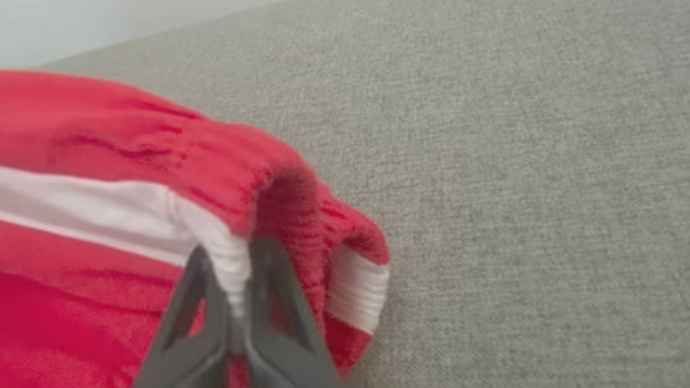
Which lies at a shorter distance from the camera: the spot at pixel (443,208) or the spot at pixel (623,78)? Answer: Of the spot at pixel (623,78) and the spot at pixel (443,208), the one nearer the lens is the spot at pixel (443,208).
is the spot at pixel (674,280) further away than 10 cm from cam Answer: Yes
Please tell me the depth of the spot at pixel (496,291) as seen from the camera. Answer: The photo places the spot at pixel (496,291) at a depth of 14.5 cm.
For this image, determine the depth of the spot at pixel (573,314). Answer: Seen from the camera, the spot at pixel (573,314) lies at a depth of 13.7 cm.
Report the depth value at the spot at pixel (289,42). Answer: The distance from the camera to the spot at pixel (289,42) is 28.2 cm.
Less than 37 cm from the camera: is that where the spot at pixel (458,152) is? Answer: Yes
